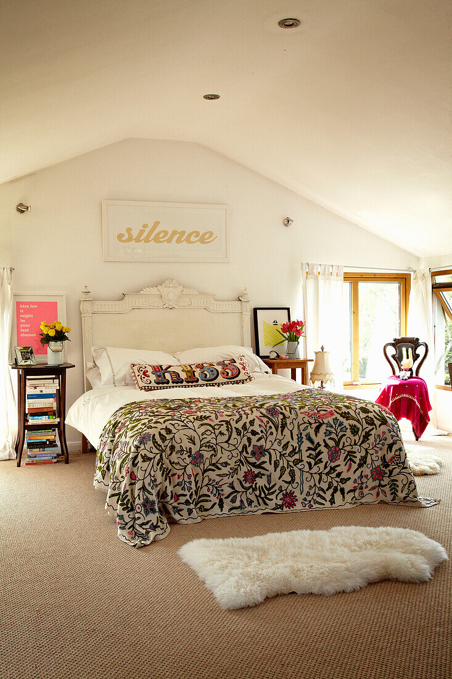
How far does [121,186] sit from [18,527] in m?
3.31

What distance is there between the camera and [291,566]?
239cm

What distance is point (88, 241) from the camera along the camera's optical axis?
5.14 m

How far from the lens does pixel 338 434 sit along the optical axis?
3.33m

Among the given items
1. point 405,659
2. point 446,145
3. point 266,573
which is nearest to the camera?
point 405,659

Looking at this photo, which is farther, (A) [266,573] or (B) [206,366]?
(B) [206,366]

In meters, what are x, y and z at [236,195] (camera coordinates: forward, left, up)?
(5.63, -0.11, 1.48)

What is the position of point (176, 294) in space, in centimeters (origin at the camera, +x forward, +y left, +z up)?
(532, 48, 43)

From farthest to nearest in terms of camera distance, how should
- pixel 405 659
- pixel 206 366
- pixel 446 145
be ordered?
pixel 206 366 > pixel 446 145 > pixel 405 659

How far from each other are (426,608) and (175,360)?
10.4 feet

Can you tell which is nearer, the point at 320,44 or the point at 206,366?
the point at 320,44

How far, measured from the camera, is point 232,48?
3.17m

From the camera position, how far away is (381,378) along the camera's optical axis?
20.7ft

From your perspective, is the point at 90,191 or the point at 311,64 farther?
the point at 90,191

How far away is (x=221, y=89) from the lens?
3914 mm

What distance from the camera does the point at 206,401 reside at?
363cm

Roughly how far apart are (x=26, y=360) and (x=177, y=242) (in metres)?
1.81

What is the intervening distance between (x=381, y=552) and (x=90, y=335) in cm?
336

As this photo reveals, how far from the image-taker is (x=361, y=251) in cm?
605

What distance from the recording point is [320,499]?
3283 mm

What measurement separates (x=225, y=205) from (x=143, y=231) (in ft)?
2.91

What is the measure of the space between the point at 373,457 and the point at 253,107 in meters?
2.74

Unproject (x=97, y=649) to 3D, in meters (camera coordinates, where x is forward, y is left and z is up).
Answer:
(1.91, 0.45, -1.08)
